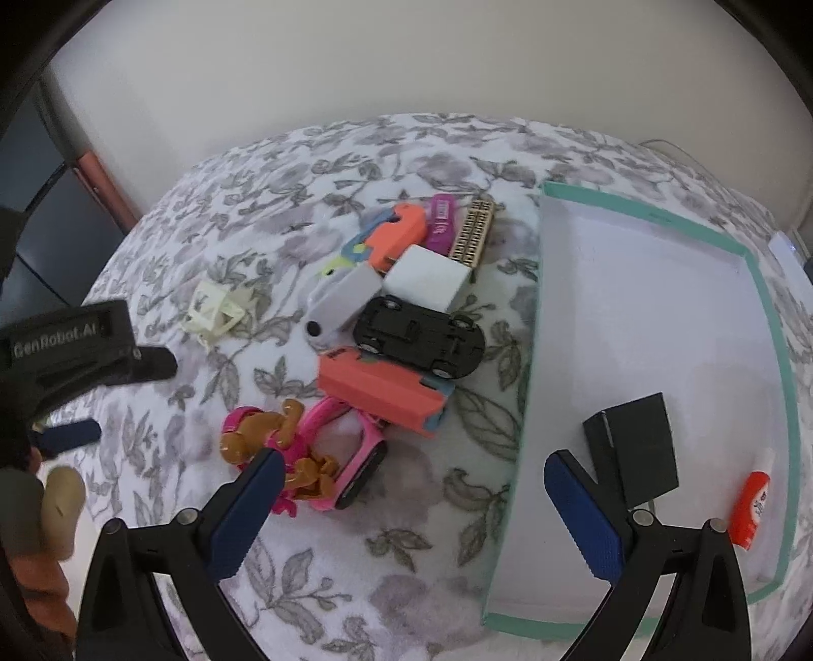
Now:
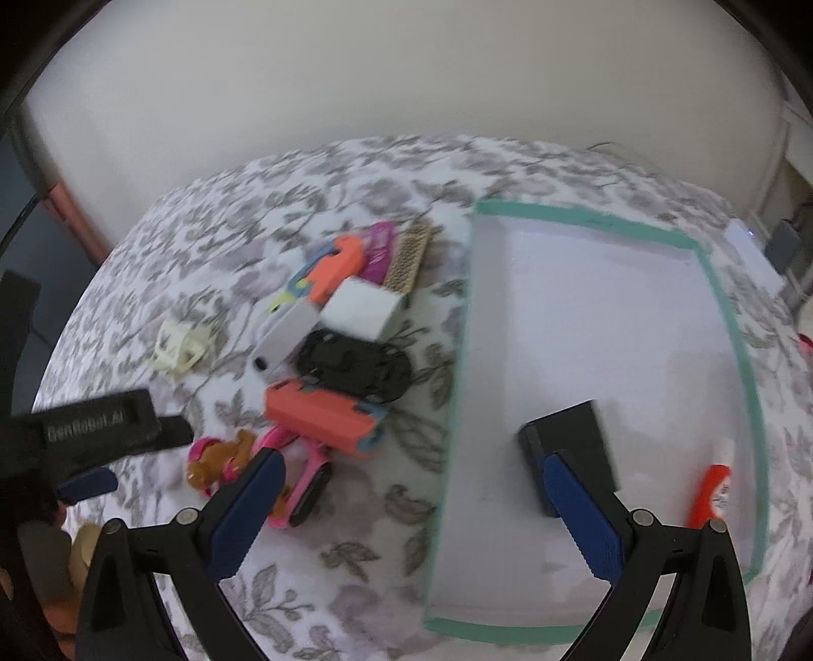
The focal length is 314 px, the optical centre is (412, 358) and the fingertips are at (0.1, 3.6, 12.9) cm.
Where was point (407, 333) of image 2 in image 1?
[472, 308]
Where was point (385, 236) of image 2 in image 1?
[446, 208]
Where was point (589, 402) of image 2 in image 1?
[659, 395]
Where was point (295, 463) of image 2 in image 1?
[347, 438]
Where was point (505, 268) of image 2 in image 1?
[571, 252]
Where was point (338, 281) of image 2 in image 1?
[400, 248]
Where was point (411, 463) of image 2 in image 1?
[473, 446]
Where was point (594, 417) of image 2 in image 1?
[664, 411]
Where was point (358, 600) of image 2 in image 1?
[404, 591]
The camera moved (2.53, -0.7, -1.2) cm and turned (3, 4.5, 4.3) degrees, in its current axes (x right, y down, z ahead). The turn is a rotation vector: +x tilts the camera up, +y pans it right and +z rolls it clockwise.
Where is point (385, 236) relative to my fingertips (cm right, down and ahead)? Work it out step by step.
In image 1: (446, 208)
Lens distortion: too large to triangulate
Estimated depth ≈ 26.3 cm
Right of the camera ≈ -2.4 cm
Down from the camera ≈ -10.9 cm
Offset = (right, down, depth) − fingertips = (-2.4, -10.9, 26.3) − (0.1, 3.6, 12.9) = (-2.5, -14.5, 13.4) cm
Would closing now pinch that exact spot? no
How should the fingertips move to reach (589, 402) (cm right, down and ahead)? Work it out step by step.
In image 1: (659, 395)
Lens distortion: too large to triangulate
Estimated depth ≈ 14.4 cm
Right of the camera ≈ 9.3 cm
Down from the camera ≈ 2.3 cm
Offset = (right, down, depth) − fingertips = (9.3, 2.3, 14.4) − (0.1, 3.6, 12.9) = (9.2, -1.3, 1.5) cm
Would closing now pinch that exact spot? no
